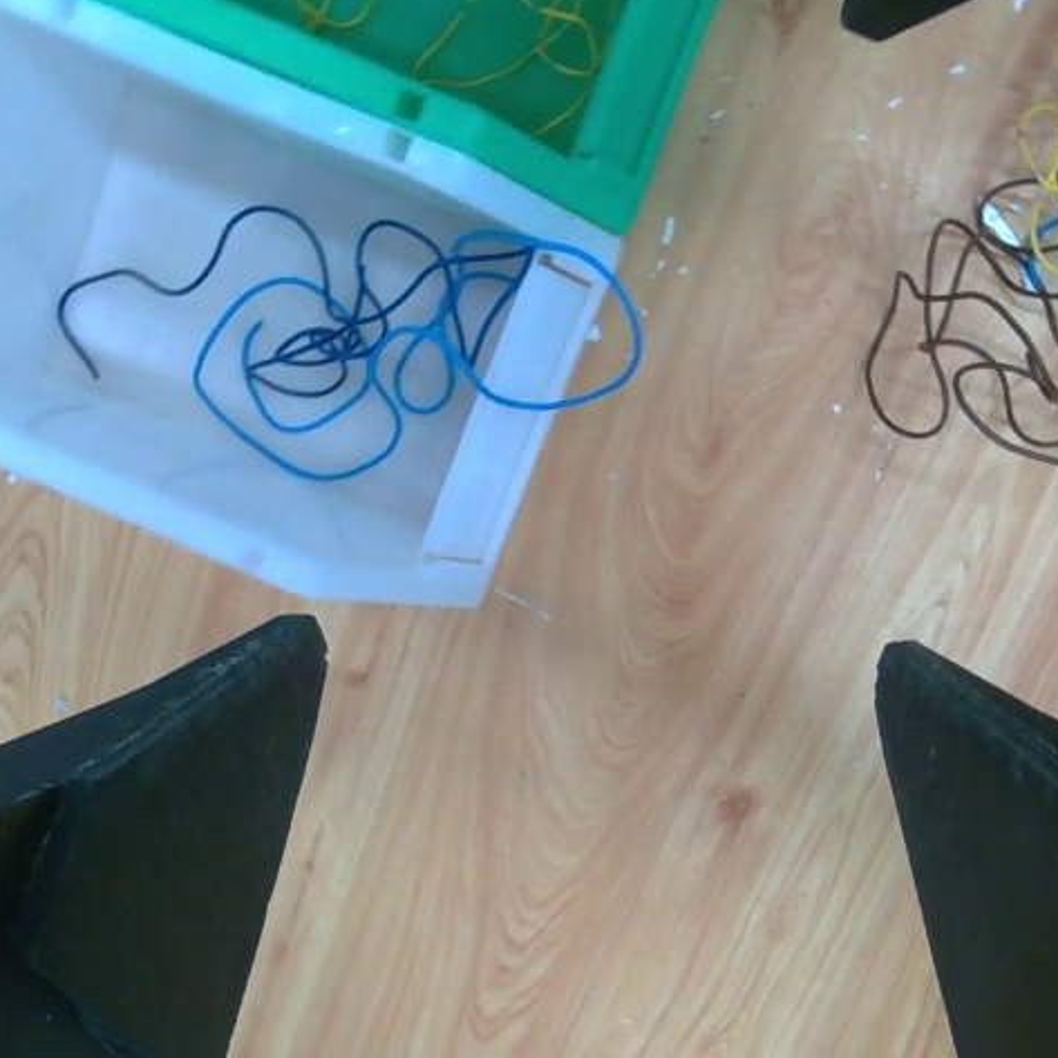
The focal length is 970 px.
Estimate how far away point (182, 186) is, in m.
0.313
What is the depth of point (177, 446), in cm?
29.9
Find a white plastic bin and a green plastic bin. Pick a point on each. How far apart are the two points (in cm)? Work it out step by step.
White plastic bin: pixel (86, 139), depth ≈ 29.6 cm
Green plastic bin: pixel (495, 50), depth ≈ 29.9 cm
Offset across the image ≈ 12.9 cm
Depth offset = 29.9 - 29.6 = 0.3 cm
Straight-line distance = sqrt(offset across the image^2 + depth offset^2) = sqrt(12.9^2 + 0.3^2) = 12.9 cm
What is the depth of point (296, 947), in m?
0.362
